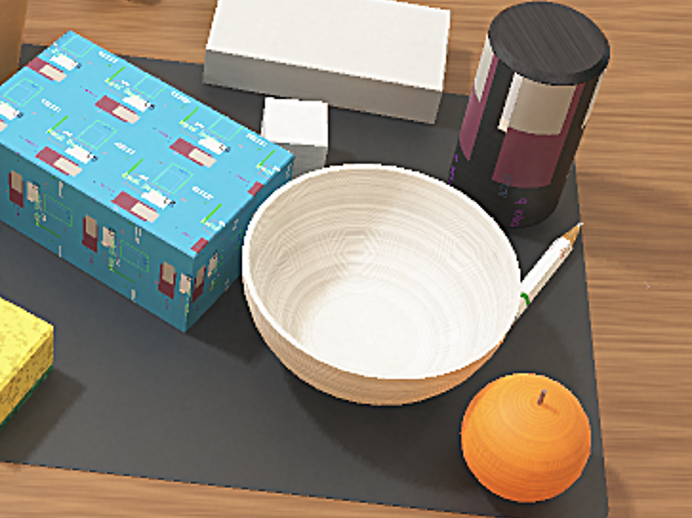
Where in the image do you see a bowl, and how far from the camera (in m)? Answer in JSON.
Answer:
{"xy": [378, 282], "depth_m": 0.904}

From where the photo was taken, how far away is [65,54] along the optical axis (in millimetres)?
904

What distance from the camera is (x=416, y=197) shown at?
0.890 metres

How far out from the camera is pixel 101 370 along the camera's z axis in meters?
0.845

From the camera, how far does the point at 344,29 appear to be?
1.002 meters

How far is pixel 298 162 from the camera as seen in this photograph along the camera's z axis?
937mm

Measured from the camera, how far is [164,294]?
0.856 meters

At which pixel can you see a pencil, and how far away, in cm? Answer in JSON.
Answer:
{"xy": [546, 269], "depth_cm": 92.3}

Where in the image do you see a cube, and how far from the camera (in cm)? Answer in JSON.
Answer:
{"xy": [298, 132], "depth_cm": 93.0}

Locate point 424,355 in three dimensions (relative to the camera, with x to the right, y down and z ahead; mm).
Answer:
(41, 51, 877)

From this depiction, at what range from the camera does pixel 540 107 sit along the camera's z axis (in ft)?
2.873

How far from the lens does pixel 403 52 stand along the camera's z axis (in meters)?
0.996
